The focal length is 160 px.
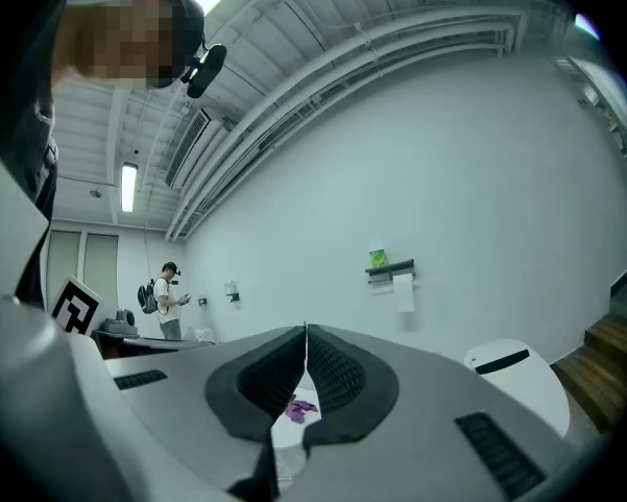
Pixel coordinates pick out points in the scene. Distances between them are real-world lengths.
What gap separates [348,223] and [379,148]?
624 millimetres

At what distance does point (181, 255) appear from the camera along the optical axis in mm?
3070

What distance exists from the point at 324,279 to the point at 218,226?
195.6cm

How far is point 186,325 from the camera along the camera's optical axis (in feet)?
9.215

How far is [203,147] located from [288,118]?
1.024m

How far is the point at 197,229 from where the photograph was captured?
109.05 inches

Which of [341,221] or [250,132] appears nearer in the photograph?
[341,221]

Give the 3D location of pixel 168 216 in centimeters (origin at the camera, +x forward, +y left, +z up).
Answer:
(239.9, 285.8, 66.9)

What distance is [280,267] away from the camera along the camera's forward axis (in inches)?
57.99

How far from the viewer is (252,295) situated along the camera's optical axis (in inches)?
66.42

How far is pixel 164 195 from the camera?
77.85 inches

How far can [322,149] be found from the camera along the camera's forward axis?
4.181 feet

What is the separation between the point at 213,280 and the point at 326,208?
7.064 feet

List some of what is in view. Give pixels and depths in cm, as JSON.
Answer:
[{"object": "old roll", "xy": [404, 291], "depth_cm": 83.1}, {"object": "holder", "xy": [390, 267], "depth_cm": 88.7}]

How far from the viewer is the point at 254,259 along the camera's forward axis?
5.552ft

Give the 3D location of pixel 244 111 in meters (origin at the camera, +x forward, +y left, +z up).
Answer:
(1.274, 0.735, 1.512)

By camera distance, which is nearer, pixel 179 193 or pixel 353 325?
pixel 353 325
